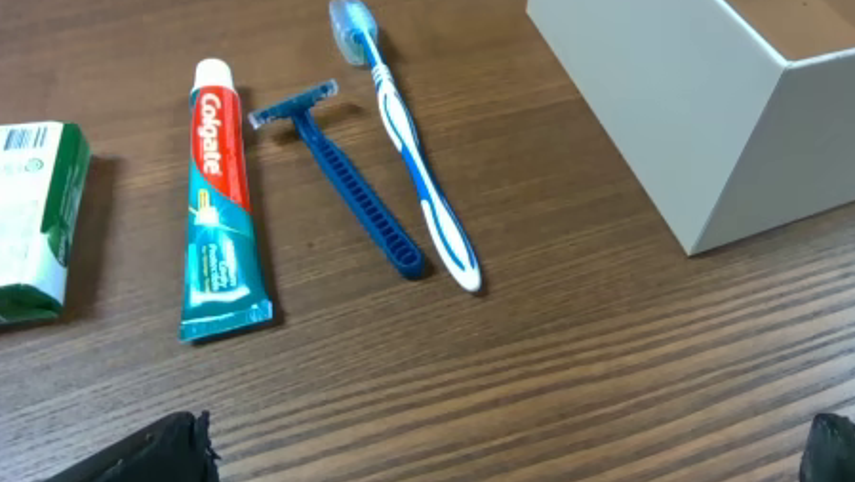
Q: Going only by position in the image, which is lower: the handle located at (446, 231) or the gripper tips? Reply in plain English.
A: In the image, the gripper tips appear lower than the handle located at (446, 231).
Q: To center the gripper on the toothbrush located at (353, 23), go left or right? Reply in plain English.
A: Relative to the end effector, the toothbrush located at (353, 23) falls on the left.
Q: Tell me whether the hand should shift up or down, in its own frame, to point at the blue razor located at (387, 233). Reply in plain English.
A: In the gripper's own frame, pointing straight at the blue razor located at (387, 233) requires the gripper to move down.
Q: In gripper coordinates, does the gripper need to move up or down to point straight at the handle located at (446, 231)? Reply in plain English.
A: For pointing at the handle located at (446, 231), the required vertical shift in the gripper's own frame is down.
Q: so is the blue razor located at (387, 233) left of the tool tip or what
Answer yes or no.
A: yes
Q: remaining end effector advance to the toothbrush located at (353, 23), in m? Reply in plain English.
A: The forward offset of the toothbrush located at (353, 23) from the gripper's fingertips along the tool axis is 0.256m.
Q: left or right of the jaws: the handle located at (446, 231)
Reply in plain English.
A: For alignment with the handle located at (446, 231), the direction of travel is left.
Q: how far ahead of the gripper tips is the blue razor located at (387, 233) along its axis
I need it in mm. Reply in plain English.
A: To be level with the blue razor located at (387, 233), the gripper must still advance 157mm.
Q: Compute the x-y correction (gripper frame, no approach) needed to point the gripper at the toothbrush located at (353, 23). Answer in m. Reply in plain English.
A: In the end effector's frame, pointing the fingers straight at the toothbrush located at (353, 23) calls for a shift of 0.080m left and 0.026m up.
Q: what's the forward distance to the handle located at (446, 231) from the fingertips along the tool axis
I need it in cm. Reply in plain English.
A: In the pointing direction, the distance still to close between the jaws and the handle located at (446, 231) is 15.6cm.
